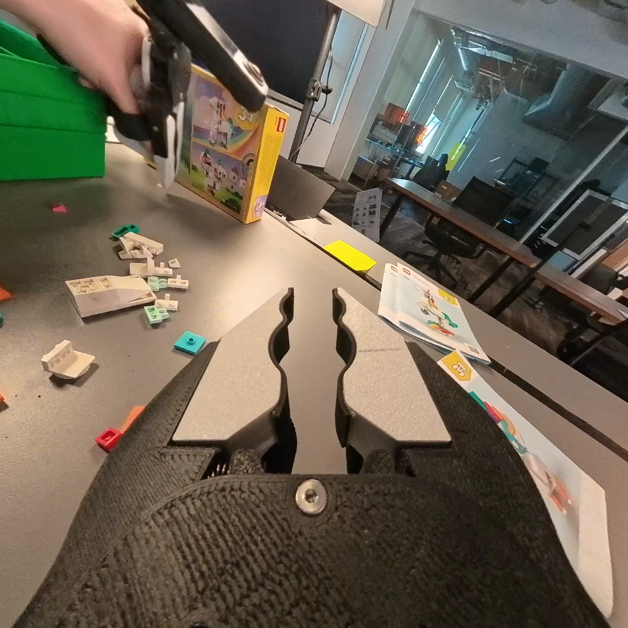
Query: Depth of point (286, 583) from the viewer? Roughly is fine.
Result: 0.04 metres.
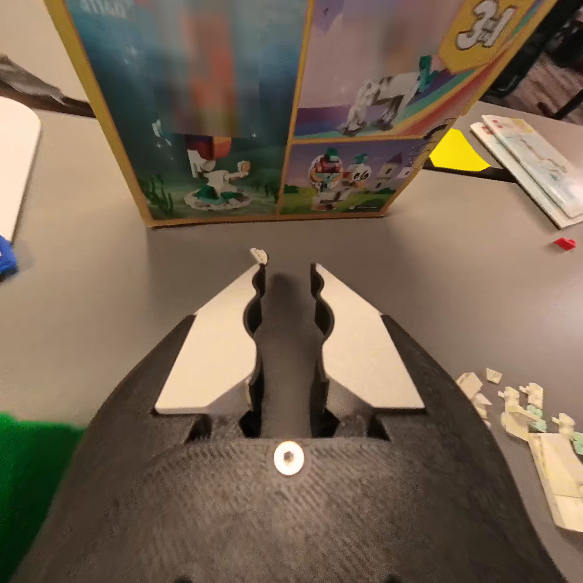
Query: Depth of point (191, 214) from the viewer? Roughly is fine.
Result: 0.16 metres.
